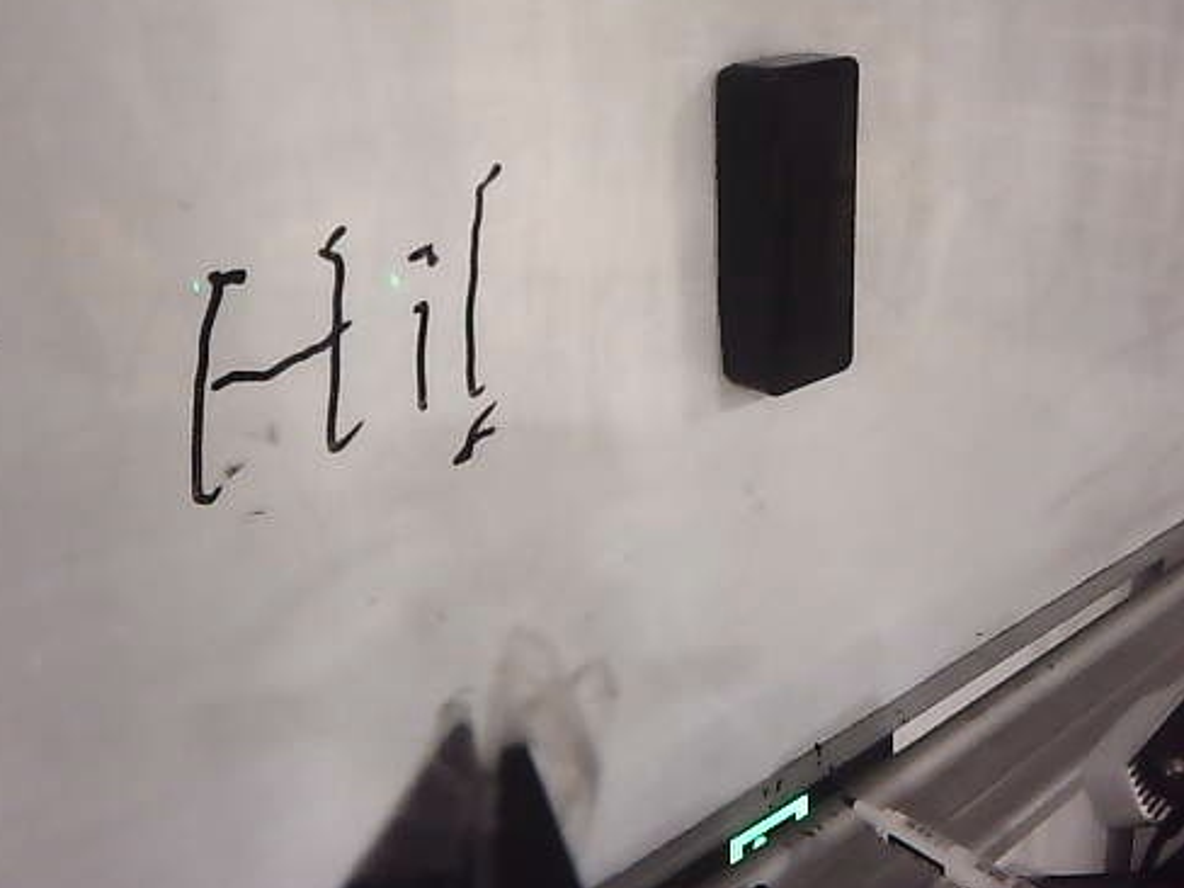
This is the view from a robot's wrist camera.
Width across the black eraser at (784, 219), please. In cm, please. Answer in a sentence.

In reality, the black eraser at (784, 219) is 5.4 centimetres wide.

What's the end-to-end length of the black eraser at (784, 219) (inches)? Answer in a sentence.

The overall length of the black eraser at (784, 219) works out to 5.0 inches.

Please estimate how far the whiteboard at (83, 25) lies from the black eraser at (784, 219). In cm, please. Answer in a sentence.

Measured in 3D, the distance from the whiteboard at (83, 25) to the black eraser at (784, 219) is 24.0 centimetres.

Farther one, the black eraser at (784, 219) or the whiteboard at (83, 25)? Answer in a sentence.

For the black eraser at (784, 219) versus the whiteboard at (83, 25), the deeper object is the black eraser.

